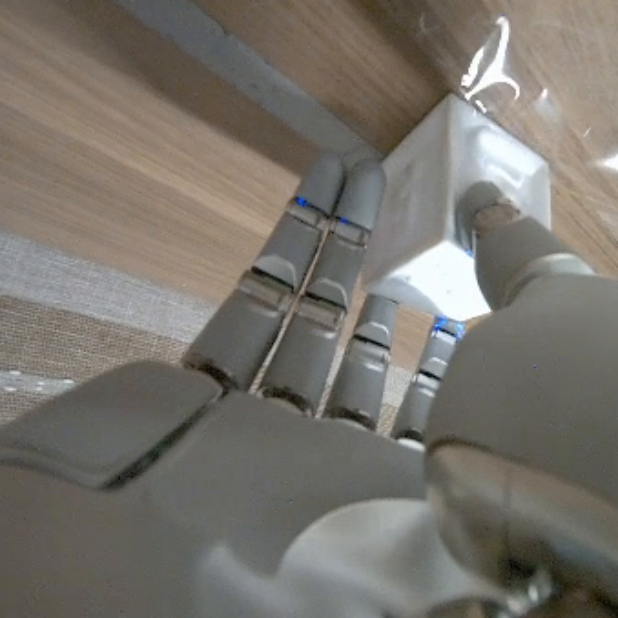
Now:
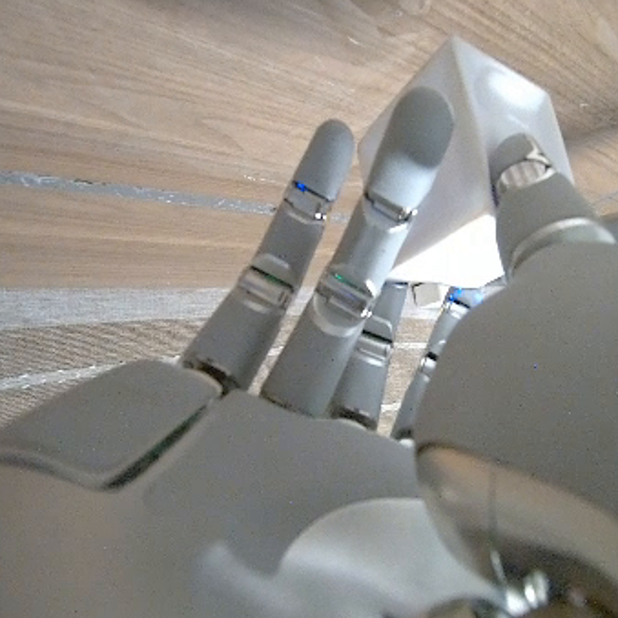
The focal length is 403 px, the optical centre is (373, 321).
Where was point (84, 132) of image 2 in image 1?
out of view
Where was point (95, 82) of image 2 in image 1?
out of view
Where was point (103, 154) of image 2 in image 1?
out of view
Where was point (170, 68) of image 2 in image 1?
out of view
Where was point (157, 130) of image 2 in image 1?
out of view
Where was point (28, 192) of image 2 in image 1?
out of view
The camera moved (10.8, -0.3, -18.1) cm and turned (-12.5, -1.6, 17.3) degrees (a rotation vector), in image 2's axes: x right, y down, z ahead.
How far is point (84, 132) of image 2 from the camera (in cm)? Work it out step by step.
In image 1: out of view, so can't triangulate
Depth by eye ≈ 21.9 cm
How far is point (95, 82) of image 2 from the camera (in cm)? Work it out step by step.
In image 1: out of view, so can't triangulate
Depth by eye ≈ 18.7 cm
